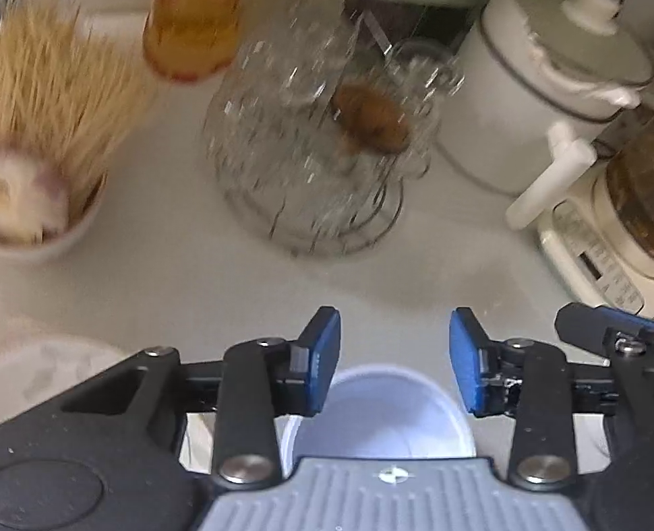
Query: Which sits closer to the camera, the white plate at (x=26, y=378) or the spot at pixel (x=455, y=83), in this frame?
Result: the white plate at (x=26, y=378)
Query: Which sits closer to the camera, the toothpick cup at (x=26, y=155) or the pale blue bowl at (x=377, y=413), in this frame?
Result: the toothpick cup
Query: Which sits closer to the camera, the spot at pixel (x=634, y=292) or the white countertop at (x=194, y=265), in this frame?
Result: the white countertop at (x=194, y=265)
